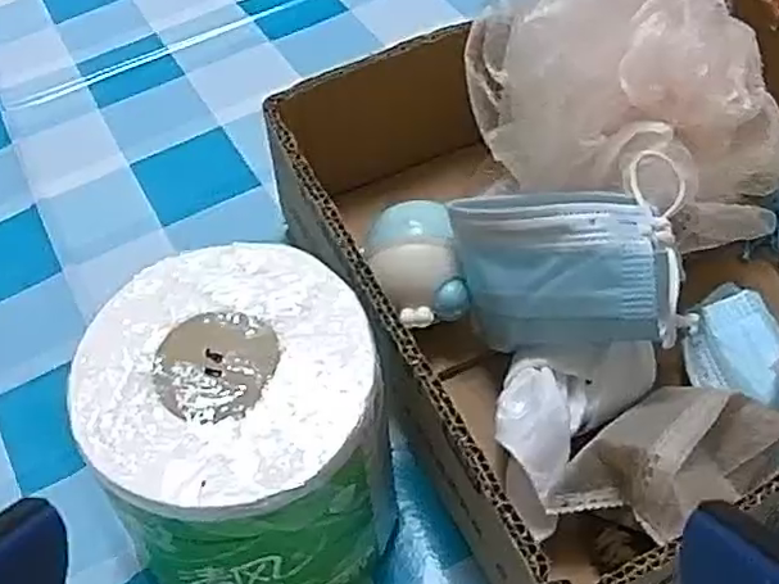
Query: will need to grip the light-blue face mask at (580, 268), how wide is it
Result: about 54 mm
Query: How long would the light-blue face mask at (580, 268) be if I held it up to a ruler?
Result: about 81 mm
